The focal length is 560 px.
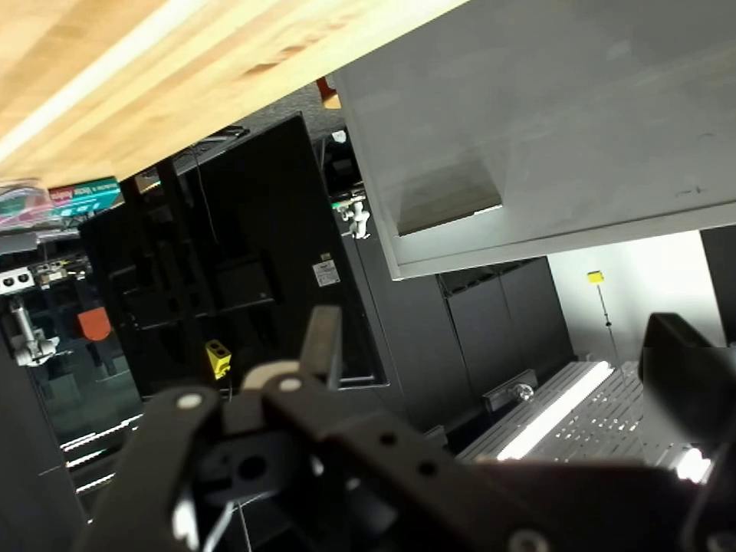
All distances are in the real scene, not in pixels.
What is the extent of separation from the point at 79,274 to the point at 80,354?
2.298 feet

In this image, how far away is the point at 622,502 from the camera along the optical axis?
86 millimetres

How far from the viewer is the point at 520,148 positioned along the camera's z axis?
1.281 meters

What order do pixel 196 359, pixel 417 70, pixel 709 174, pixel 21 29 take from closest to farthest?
pixel 21 29 < pixel 709 174 < pixel 417 70 < pixel 196 359

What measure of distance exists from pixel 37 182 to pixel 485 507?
817mm

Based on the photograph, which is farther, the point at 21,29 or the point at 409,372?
the point at 409,372

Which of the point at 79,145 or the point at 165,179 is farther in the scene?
the point at 165,179

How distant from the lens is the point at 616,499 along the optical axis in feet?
0.285

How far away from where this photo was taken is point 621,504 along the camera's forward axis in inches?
3.38

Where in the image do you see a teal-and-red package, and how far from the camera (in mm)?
(86, 196), 846 mm

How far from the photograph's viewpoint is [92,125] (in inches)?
22.60

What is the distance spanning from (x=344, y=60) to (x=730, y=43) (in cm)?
79.1

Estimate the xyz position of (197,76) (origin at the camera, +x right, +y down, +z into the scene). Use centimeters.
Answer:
(-15.3, -18.0, 51.5)

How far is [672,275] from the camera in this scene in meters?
6.165

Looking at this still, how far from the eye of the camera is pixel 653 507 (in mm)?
85

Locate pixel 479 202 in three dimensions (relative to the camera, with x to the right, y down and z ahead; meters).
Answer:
(0.279, -0.185, 1.394)

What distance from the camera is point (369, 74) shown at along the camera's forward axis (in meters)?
1.550

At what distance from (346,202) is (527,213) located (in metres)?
3.540
